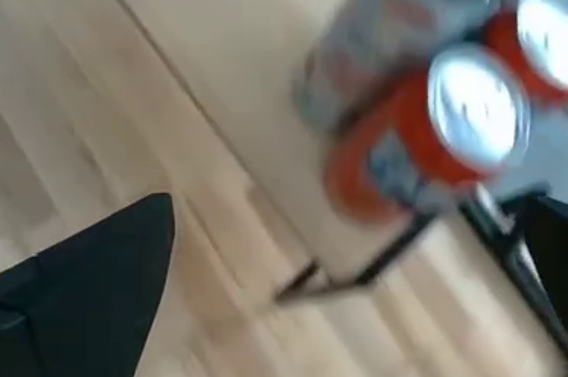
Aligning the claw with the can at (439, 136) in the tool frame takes 4.2 cm to the right and 2.1 cm down.
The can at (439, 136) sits 11.1 cm from the gripper's fingertips.
